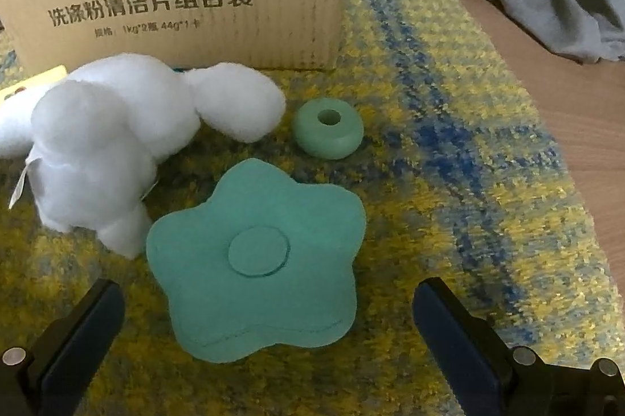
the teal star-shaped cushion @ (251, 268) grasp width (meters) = 0.075
